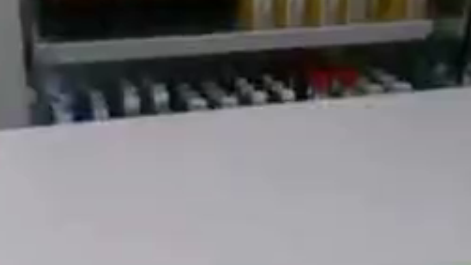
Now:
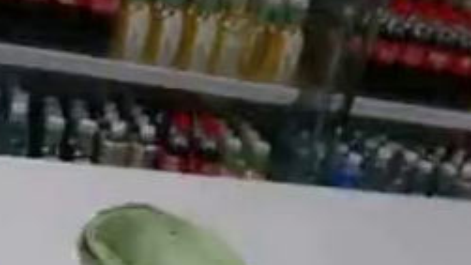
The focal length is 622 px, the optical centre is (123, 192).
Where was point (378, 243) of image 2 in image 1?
out of view
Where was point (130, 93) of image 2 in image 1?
[260, 64]
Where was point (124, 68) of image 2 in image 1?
[258, 36]
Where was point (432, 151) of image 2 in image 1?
out of view
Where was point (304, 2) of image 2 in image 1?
out of view
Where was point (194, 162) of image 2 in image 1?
hidden
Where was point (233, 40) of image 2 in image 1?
out of view
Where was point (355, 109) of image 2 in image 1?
out of view
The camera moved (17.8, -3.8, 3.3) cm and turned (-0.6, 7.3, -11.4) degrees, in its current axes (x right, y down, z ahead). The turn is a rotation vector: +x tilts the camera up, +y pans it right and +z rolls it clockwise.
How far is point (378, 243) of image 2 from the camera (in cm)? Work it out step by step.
In image 1: out of view, so can't triangulate
Depth ≈ 59.7 cm
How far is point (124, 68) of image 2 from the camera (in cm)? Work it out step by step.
In image 1: (258, 36)
Lens distortion: small
Without the rotation = (258, 36) rotated by (0.6, -7.3, 11.4) degrees = (206, 54)
Parallax in x = 206 − 124 = 82 px
Pixels from centre = 206 − 123 = 83 px
Depth = (focal length × move right − pixels from centre × move ahead) / parallax = (622 × 17.8 − 83 × 3.3) / 82 = (11071.6 − 273.9) / 82 = 10797.7 / 82 = 131.7 cm
